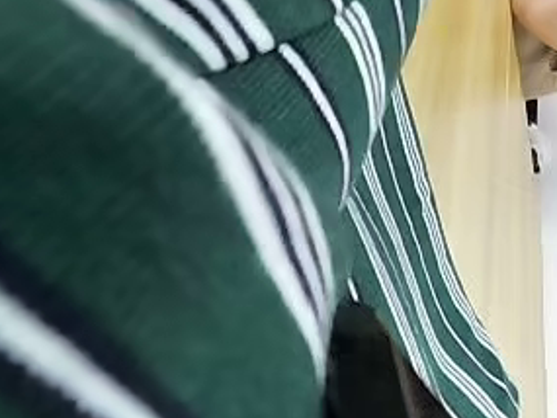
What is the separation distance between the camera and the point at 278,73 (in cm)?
9.1

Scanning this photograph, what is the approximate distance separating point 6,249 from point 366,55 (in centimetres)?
7.3

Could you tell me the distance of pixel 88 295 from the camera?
0.064 m

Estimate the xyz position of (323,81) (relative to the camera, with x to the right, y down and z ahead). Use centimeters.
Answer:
(0.7, -2.1, 9.8)

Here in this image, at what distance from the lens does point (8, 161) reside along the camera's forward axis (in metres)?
0.063

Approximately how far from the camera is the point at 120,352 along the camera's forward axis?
64 millimetres

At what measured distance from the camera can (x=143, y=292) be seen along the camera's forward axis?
6.7 cm

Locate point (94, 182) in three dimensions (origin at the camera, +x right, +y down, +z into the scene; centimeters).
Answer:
(-2.0, -0.3, 6.7)

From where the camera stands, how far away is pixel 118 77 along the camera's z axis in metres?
0.070

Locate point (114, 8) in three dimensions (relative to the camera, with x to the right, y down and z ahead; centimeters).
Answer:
(-2.1, -2.6, 8.0)

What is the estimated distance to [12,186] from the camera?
63mm

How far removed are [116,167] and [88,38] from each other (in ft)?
0.049

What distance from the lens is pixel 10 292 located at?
6.1 cm

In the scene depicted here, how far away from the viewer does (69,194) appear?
0.065m
